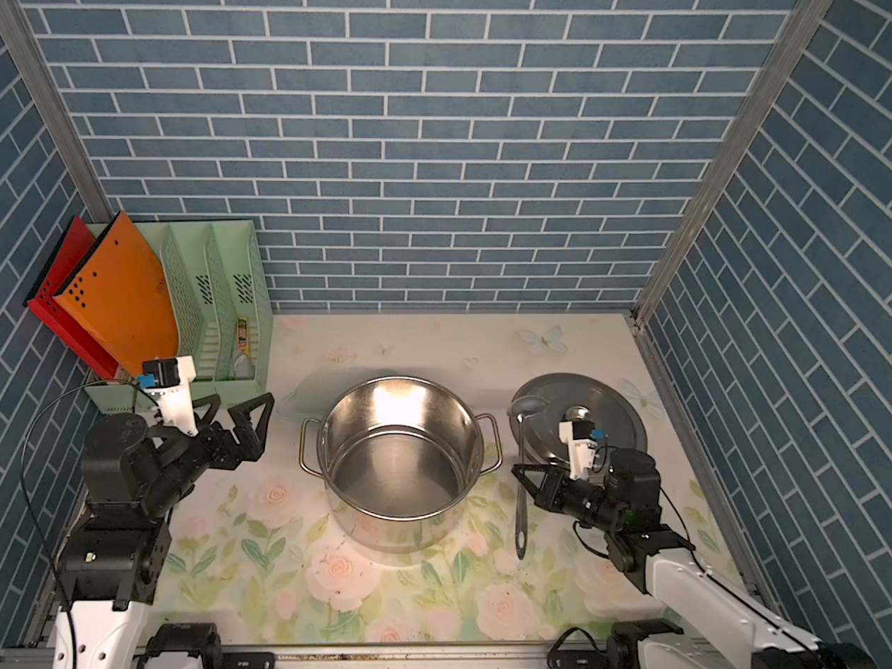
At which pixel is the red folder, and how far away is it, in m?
(78, 239), 0.917 m
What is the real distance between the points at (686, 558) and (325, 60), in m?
0.87
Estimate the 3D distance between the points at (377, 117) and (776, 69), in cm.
64.7
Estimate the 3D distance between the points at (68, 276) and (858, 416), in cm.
119.8
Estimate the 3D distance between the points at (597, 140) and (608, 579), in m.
0.77
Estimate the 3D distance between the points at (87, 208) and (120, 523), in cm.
74.5
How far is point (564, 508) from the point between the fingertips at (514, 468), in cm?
11.1
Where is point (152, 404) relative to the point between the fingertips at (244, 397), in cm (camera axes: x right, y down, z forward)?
-7.0, -0.1, -11.8
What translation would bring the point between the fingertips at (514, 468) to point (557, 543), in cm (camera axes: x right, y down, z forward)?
8.2, 13.5, 2.9
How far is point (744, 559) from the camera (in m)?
0.92
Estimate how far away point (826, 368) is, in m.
0.77
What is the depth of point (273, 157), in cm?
96.2
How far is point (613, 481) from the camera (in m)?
0.69
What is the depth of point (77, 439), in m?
0.97
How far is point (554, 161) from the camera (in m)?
0.98
